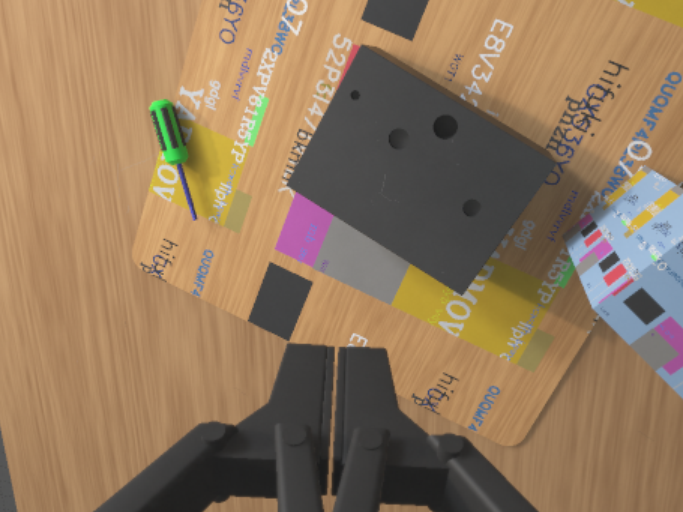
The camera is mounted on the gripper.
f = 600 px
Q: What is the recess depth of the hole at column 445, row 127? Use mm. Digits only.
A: 15
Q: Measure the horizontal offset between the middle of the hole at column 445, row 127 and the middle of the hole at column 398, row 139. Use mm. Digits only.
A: 25
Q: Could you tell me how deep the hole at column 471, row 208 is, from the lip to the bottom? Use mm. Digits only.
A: 4
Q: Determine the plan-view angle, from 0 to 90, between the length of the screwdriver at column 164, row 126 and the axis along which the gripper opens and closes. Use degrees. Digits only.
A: 73
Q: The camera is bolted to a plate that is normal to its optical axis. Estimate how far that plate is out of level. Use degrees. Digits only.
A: 22
